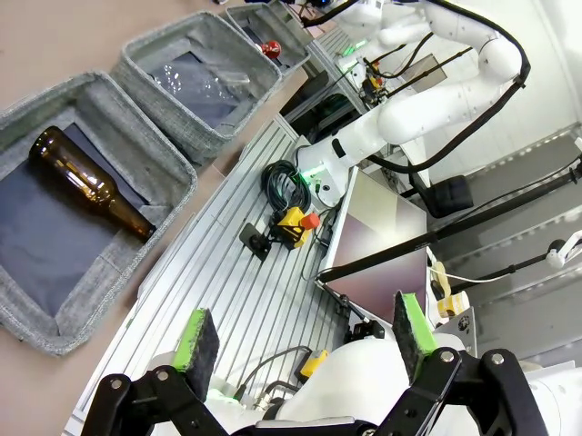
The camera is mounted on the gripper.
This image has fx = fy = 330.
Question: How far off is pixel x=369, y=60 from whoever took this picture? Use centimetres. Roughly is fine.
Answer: 180

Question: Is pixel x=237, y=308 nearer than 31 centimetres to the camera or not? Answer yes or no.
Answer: No

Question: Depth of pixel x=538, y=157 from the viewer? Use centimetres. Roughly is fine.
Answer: 265

